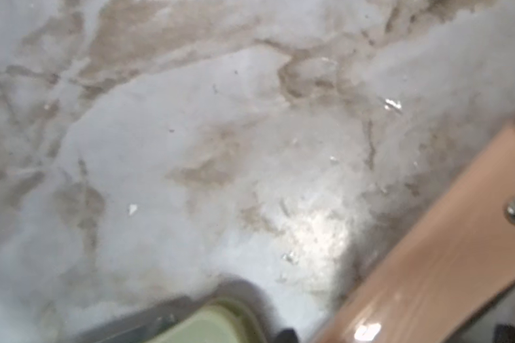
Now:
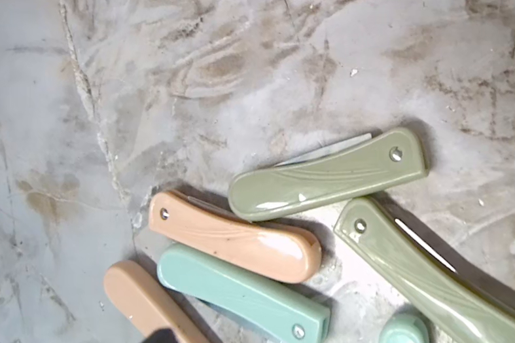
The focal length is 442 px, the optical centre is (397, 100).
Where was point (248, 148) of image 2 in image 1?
[12, 331]
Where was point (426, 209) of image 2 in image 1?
out of view
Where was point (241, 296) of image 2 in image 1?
out of view
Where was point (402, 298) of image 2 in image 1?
out of view
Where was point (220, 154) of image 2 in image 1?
out of view
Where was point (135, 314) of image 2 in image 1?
out of view
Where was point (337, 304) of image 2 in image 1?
out of view
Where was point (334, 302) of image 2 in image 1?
out of view
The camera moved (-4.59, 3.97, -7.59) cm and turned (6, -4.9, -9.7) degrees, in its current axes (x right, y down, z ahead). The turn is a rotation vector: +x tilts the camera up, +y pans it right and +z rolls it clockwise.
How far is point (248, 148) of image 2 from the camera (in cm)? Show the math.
Match in image 1: (12, 331)
Lens distortion: small, but non-square pixels can throw off triangulation
Estimated depth ≈ 21.7 cm
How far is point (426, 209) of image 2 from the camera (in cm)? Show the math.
Match in image 1: out of view, so can't triangulate
Estimated depth ≈ 18.5 cm
